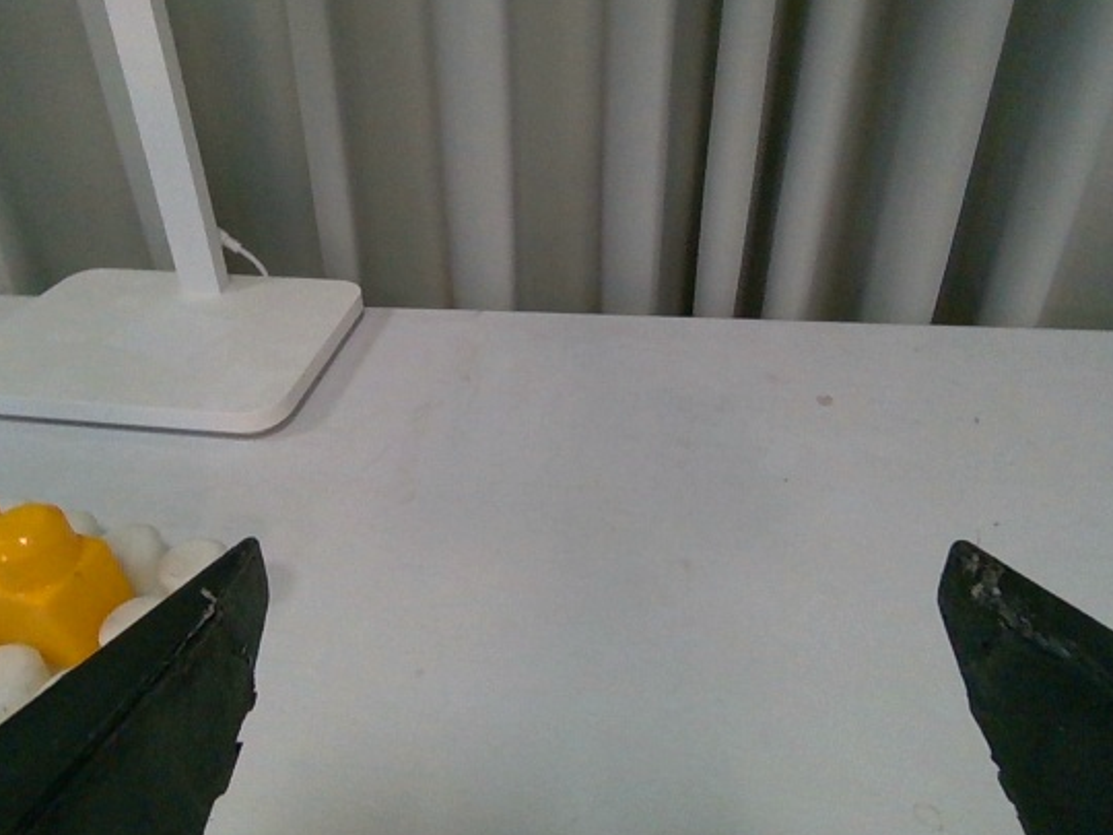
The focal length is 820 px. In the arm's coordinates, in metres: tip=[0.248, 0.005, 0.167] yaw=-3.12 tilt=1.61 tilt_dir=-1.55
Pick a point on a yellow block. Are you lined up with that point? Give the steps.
Yellow block: at (13, 574)
Going straight down, the gripper lands: below the image
Gap right in the image ~ -0.167 m
Gap up in the image ~ 0.113 m
Image right, in the arm's axes = (cos(yaw), sin(yaw)) = (cos(-3.12), sin(-3.12)) = (-1.000, -0.022)
Image up, in the arm's axes = (-sin(yaw), cos(yaw)) = (0.022, -1.000)
Move = gap right * image right + gap up * image up = -0.167 * (-1.000, -0.022) + 0.113 * (0.022, -1.000) = (0.169, -0.109) m
Goal = tip + move = (0.248, 0.005) + (0.169, -0.109) = (0.417, -0.104) m
Length of the move = sqrt(0.169**2 + (-0.109)**2) = 0.201 m
Lined up (within 0.02 m)? 0.201 >= 0.02, so no
